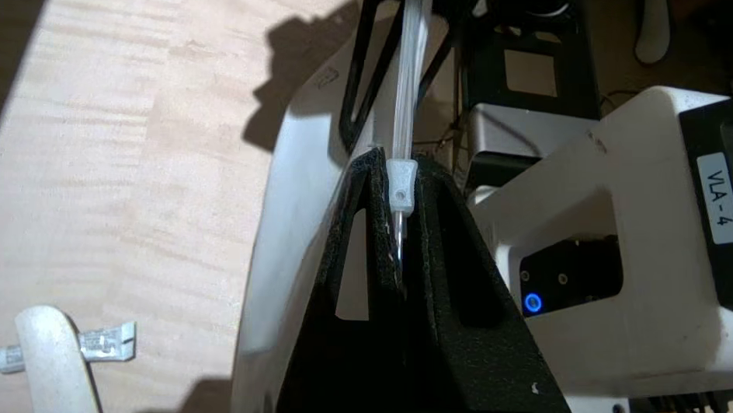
The spot at (660, 15) and the spot at (565, 70): which is further from the camera? Answer in JSON.
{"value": "spot at (660, 15)"}
Give me the direct distance from the spot at (565, 70) to the spot at (37, 253). I need it in centimetres. Answer in JSON.
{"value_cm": 50.6}
Tell me the distance between the spot at (242, 173) and the spot at (79, 180). I need it in centimetres. Answer in JSON.
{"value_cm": 9.1}
Work out how far the spot at (154, 250) is from the camera's viewpoint. I need it in centimetres. Answer in JSON.
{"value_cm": 28.1}
quick check: the spot at (67, 297) or the spot at (242, 173) closer to cam? Answer in JSON.
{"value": "spot at (67, 297)"}
